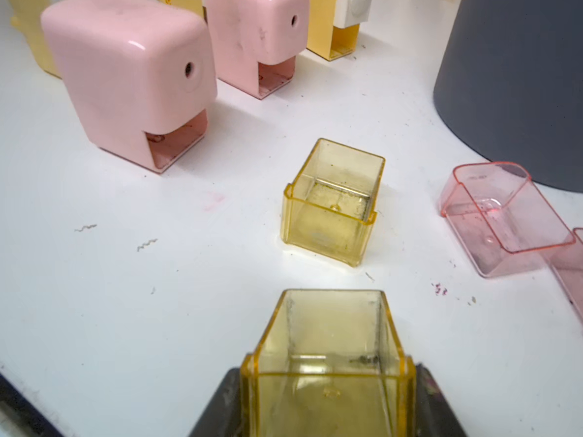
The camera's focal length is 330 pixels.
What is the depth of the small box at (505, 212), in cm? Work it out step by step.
Physical size ≈ 6.2 cm
Opposite edges: (462, 244), (538, 189)
Size in pixels = √((538 - 462)² + (244 - 189)²) = 94 px
Distance from the camera = focal length × physical size / size in pixels = 330 × 6.2 / 94 = 21.8 cm
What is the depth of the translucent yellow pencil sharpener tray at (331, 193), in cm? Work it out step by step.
Physical size ≈ 6.8 cm
Opposite edges: (314, 251), (349, 147)
Size in pixels = √((349 - 314)² + (251 - 147)²) = 110 px
Distance from the camera = focal length × physical size / size in pixels = 330 × 6.8 / 110 = 20.4 cm
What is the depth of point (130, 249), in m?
0.177
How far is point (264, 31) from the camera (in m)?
0.243
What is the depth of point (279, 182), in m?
0.226
